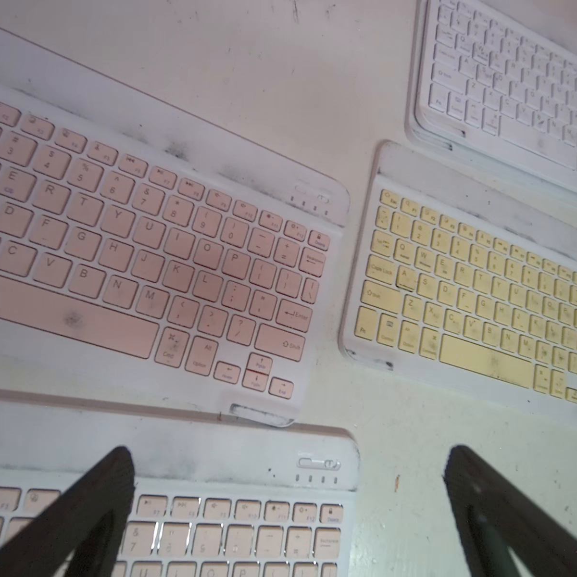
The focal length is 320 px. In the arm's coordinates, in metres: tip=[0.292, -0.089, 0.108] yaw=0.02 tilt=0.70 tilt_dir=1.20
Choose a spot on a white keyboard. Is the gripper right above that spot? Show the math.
White keyboard: pixel (22, 233)
Going straight down, the gripper lands at: (239, 408)
Offset right in the picture ≈ -0.112 m
Offset up in the picture ≈ 0.087 m
Picture right, in the arm's axes = (cos(yaw), sin(yaw)) = (cos(0.02), sin(0.02)) = (1.000, 0.020)
Picture up, in the arm's axes = (-sin(yaw), cos(yaw)) = (-0.020, 1.000)
Move = offset right × picture right + offset up × picture up = -0.112 × (1.000, 0.020) + 0.087 × (-0.020, 1.000) = (-0.114, 0.085) m
Goal = tip + move = (0.292, -0.089) + (-0.114, 0.085) = (0.178, -0.004) m
Length of the move = √((-0.114)² + 0.085²) = 0.142 m
Lined up (within 0.02 m)? 0.142 ≥ 0.02, so no
